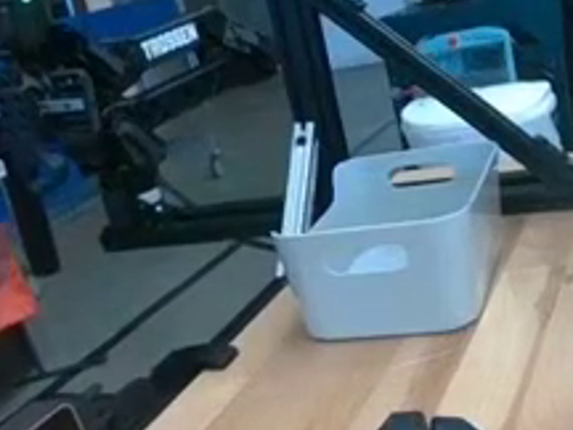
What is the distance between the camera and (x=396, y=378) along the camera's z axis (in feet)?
1.689

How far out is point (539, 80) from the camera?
108.62 inches

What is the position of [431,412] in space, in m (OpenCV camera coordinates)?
(0.081, 0.110, 0.466)

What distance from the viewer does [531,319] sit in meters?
0.546

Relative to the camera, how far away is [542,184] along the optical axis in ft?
2.456

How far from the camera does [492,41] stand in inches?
107.57

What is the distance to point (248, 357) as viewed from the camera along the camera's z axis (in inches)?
23.61

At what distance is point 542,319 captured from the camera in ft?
1.779

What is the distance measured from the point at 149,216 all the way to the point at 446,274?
18.51 inches

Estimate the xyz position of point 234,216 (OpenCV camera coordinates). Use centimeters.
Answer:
(-5.2, 0.3, 91.7)

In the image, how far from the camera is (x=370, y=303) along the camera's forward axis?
1.854ft

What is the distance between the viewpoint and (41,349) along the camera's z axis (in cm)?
311.7

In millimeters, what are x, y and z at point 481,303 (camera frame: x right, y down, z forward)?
(134, 61, 577)
